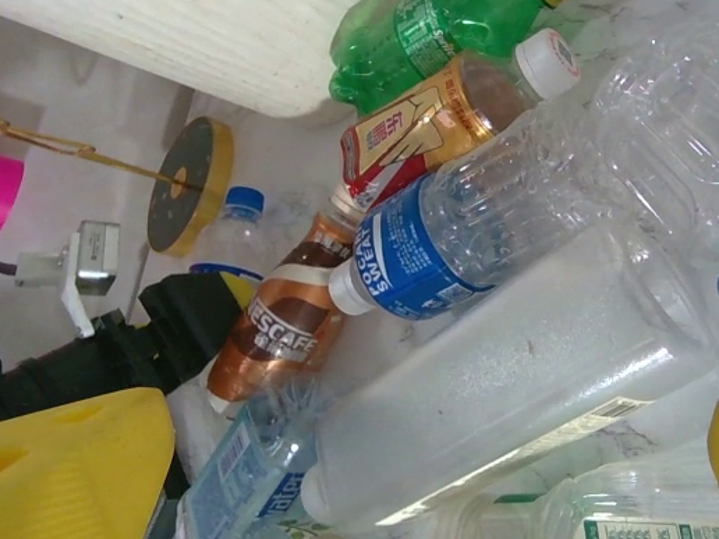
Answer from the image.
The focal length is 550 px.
Operator: If the gripper must move away from the copper-brown bottle seen at (291, 322), should it shift right or left in this view?
Robot: Right.
Operator: If a person looks straight into the lens, is the copper-brown bottle seen at (291, 322) on their right side relative to the Pocari bottle seen at (452, 233)?
Robot: Yes.
Operator: If y increases upward from the bottom of the image, is the y of the frosted white bottle seen at (521, 400) minus the y of the Pocari bottle seen at (452, 233) negative or positive?
Robot: Negative.
Operator: If this photo were flipped upside down, would the frosted white bottle seen at (521, 400) appear below the Pocari bottle seen at (452, 233)?
Robot: No.
Operator: If the frosted white bottle seen at (521, 400) were put where the copper-brown bottle seen at (291, 322) is and the copper-brown bottle seen at (291, 322) where the frosted white bottle seen at (521, 400) is, would the copper-brown bottle seen at (291, 322) be moving away from the camera?
Robot: No.
Operator: By the rule that equal-sized things look smaller with distance, which of two equal-sized objects at these positions would seem largest, the copper-brown bottle seen at (291, 322) or the frosted white bottle seen at (521, 400)?
Robot: The frosted white bottle.
